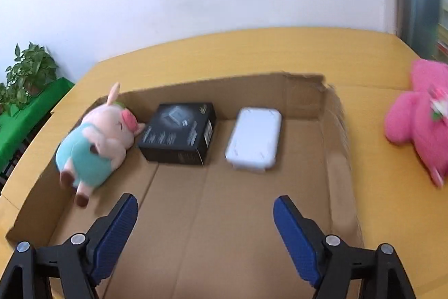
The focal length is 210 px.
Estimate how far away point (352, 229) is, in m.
0.13
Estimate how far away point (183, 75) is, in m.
0.53
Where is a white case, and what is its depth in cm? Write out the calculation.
Position in the image: (255, 140)
Endpoints: (230, 134), (278, 141)
Size in the image = sqrt((278 - 230)**2 + (141 - 134)**2) = 49 px
True size ~ 6.9 cm
Distance = focal length * true size / size in the image = 210 * 6.9 / 49 = 29.6 cm
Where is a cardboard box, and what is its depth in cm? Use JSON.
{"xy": [337, 141], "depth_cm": 20.9}
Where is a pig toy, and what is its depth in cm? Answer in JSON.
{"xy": [94, 145], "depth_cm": 29.2}
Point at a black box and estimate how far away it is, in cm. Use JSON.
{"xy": [180, 133], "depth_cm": 30.6}
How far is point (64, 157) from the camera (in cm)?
26.9
